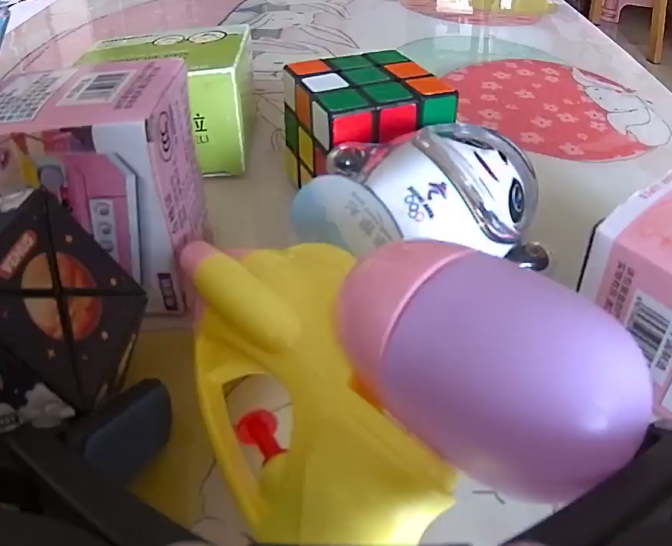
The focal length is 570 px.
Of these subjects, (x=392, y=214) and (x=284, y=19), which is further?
(x=284, y=19)

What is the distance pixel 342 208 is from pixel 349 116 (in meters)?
0.043

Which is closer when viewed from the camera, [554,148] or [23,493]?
[23,493]

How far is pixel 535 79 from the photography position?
0.303m

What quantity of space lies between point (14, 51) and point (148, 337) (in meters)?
0.362

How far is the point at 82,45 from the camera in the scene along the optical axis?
0.375 m

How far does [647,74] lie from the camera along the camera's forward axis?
12.78 inches

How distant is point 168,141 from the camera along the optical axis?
14.7cm

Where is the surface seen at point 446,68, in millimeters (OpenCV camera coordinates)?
(63, -118, 312)

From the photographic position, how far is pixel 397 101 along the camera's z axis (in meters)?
0.170

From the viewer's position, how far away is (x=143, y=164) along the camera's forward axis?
136 millimetres

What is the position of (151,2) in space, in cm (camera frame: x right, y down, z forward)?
(-16.9, -24.1, 45.6)

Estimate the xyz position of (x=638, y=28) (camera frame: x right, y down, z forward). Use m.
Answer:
(1.080, -0.873, 1.711)

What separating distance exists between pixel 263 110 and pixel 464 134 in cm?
13.1

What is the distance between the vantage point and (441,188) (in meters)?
0.142

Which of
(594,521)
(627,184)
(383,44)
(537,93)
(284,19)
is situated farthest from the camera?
(284,19)

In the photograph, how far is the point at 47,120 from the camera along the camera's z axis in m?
0.132

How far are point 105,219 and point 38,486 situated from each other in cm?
8.7

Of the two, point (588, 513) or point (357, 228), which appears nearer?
point (588, 513)

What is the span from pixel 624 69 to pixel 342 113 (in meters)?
0.266

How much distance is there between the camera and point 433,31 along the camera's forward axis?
0.365 metres

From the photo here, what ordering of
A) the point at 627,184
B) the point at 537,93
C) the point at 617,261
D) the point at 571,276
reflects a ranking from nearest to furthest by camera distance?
the point at 617,261, the point at 571,276, the point at 627,184, the point at 537,93

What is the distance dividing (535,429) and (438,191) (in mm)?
73
